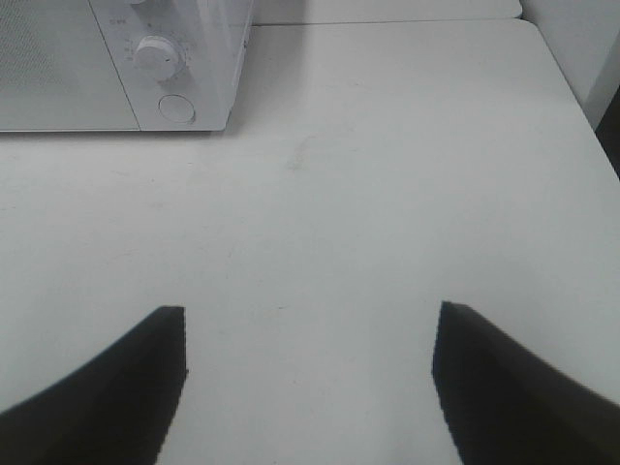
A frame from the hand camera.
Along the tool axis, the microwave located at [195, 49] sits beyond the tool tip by 37 cm.
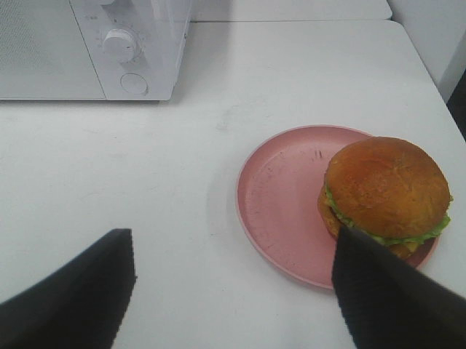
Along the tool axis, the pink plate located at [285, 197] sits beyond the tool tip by 28 cm.
